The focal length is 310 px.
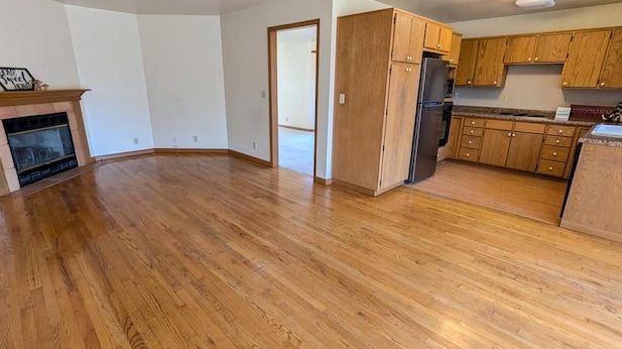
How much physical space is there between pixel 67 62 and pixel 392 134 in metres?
4.79

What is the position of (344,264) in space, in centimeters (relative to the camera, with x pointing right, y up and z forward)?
(25, -69, 234)

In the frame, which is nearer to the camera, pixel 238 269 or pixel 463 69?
pixel 238 269

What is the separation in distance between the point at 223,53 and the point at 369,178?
345 cm

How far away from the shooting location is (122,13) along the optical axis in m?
4.84

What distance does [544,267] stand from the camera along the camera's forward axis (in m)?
2.36

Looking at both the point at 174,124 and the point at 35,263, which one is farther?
the point at 174,124

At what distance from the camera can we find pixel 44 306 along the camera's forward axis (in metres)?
1.86

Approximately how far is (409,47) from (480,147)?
8.23 ft

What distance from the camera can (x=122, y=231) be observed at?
2.76 metres

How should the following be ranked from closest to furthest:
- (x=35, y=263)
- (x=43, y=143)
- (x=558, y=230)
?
(x=35, y=263), (x=558, y=230), (x=43, y=143)

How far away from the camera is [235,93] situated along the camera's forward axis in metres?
5.26

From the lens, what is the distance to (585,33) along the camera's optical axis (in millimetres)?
4112

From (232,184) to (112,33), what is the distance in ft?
10.7

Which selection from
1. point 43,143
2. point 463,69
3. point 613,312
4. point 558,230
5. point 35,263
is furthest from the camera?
point 463,69

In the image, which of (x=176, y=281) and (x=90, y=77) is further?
(x=90, y=77)

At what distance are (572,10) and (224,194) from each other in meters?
5.39

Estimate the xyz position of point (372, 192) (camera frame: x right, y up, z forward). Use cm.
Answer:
(75, -21, 373)

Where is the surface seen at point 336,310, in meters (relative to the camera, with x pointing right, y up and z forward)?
(0.15, -0.83, 1.88)

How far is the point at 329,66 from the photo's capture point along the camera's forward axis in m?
3.68

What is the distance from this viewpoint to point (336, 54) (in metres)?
3.66

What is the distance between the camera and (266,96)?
4.65m

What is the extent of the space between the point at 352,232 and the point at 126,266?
1846 millimetres
